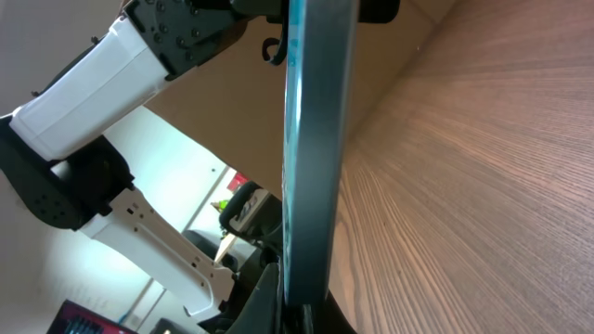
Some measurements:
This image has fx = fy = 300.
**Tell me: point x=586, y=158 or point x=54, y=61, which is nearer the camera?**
point x=586, y=158

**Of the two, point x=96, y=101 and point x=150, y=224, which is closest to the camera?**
point x=96, y=101

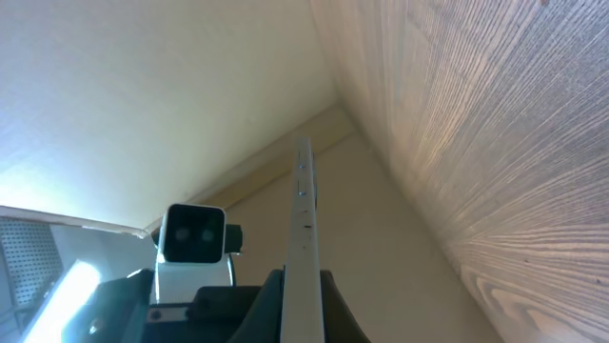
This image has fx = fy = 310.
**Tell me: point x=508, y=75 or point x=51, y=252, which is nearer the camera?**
point x=508, y=75

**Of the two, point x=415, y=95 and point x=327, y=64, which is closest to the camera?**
point x=415, y=95

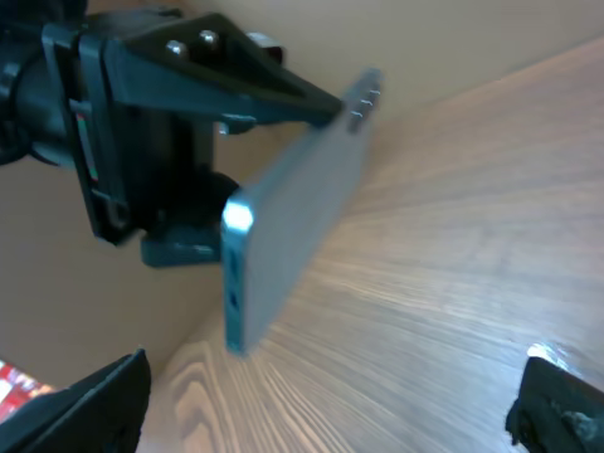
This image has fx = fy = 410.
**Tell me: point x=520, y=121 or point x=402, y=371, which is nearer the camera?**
point x=402, y=371

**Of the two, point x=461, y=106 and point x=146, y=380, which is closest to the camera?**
point x=146, y=380

